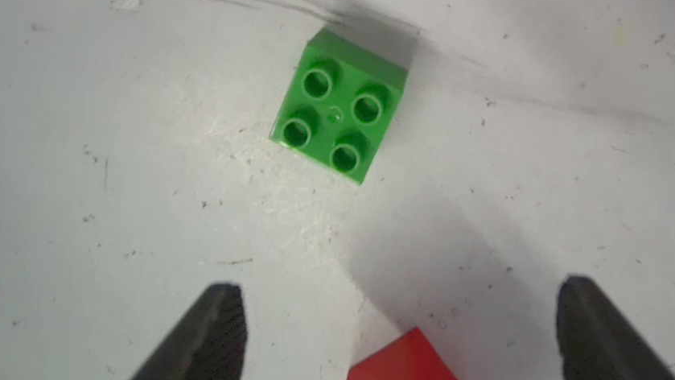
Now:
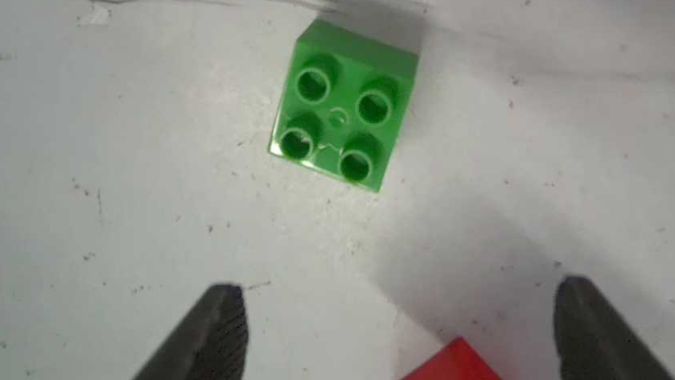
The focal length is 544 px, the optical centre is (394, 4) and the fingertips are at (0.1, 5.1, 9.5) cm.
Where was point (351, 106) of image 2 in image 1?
[347, 106]
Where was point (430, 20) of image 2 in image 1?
[421, 41]
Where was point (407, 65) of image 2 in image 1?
[398, 77]
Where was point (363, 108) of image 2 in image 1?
[357, 108]
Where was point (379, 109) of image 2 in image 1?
[371, 111]
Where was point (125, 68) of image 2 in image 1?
[147, 51]
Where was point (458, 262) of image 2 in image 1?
[422, 258]
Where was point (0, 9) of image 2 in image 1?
out of view
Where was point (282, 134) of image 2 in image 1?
[284, 123]
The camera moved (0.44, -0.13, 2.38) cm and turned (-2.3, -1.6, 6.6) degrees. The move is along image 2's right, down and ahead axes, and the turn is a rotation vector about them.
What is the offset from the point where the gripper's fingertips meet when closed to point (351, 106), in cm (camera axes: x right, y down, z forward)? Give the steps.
Same point in image 1: (347, 106)
Lens distortion: small
Without the rotation = (347, 106) rotated by (2.3, 1.6, -6.6) degrees = (373, 87)
Disparity in x = 373 - 351 = 22 px
Pixels from centre = 373 - 394 = -21 px
Depth = (focal length * move right - pixels from centre * move ahead) / disparity = (544 * 0.44 - (-21) * 2.38) / 22 = (239.36 - (-49.98)) / 22 = 289.34 / 22 = 13.2 cm
Right of the camera ~ -1.0 cm
Down from the camera ~ 2.3 cm
Offset = (right, down, depth) - fingertips = (-1.0, 2.3, 13.2) - (0.1, 5.1, 9.5) = (-1.1, -2.8, 3.7) cm
Would the fingertips close on that exact spot? no
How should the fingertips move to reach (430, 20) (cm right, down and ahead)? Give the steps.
Same point in image 1: (421, 41)
Lens distortion: small
Without the rotation = (421, 41) rotated by (2.3, 1.6, -6.6) degrees = (439, 15)
Disparity in x = 439 - 430 = 9 px, too small to triangulate
Estimated depth ~ 15.1 cm
Right of the camera = (x - centre x) * depth / focal length = (430 - 394) * 15.1 / 544 = 1.0 cm
Down from the camera = (y - centre y) * depth / focal length = (20 - 4) * 15.1 / 544 = 0.4 cm
Offset = (right, down, depth) - fingertips = (1.0, 0.4, 15.1) - (0.1, 5.1, 9.5) = (0.9, -4.7, 5.6) cm
Would the fingertips close on that exact spot? no
